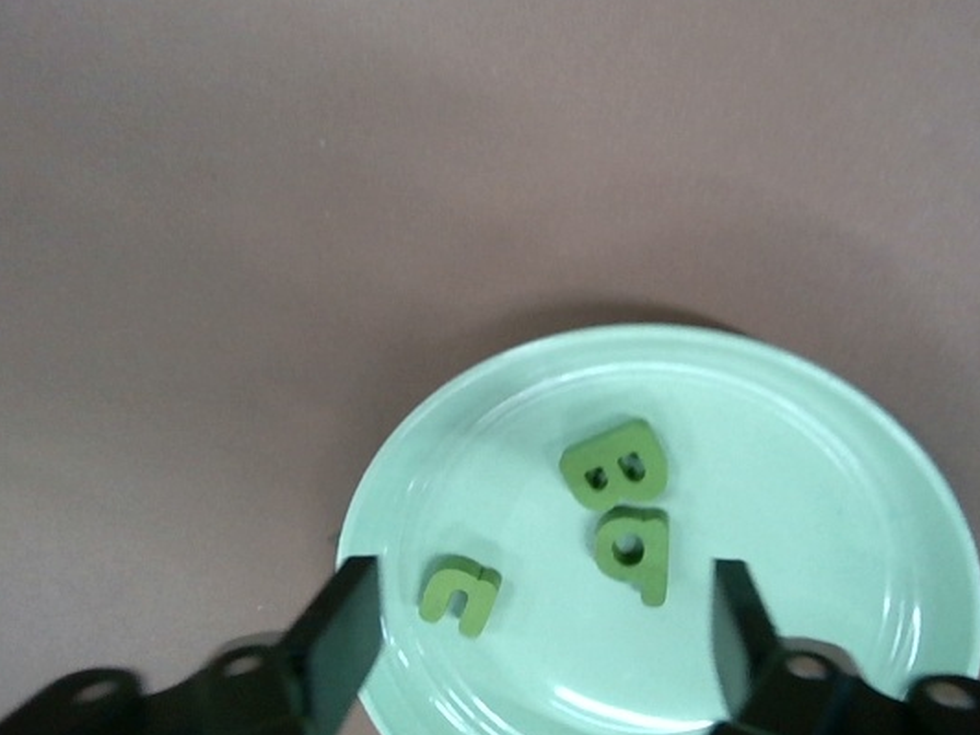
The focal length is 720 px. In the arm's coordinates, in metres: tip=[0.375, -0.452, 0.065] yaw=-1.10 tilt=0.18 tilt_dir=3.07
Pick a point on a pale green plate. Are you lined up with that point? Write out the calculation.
Pale green plate: pixel (859, 500)
Going straight down, the gripper lands at: (574, 494)
Error right in the image: about 0.087 m
Error up in the image: about -0.003 m
Image right, in the arm's axes = (cos(yaw), sin(yaw)) = (cos(-1.10), sin(-1.10)) = (0.454, -0.891)
Image up, in the arm's axes = (-sin(yaw), cos(yaw)) = (0.891, 0.454)
Move = error right * image right + error up * image up = 0.087 * (0.454, -0.891) + (-0.003) * (0.891, 0.454) = (0.037, -0.079) m
Goal = tip + move = (0.375, -0.452) + (0.037, -0.079) = (0.412, -0.531) m
Length of the move = sqrt(0.037^2 + (-0.079)^2) = 0.087 m
Lined up (within 0.02 m)? 0.087 >= 0.02, so no
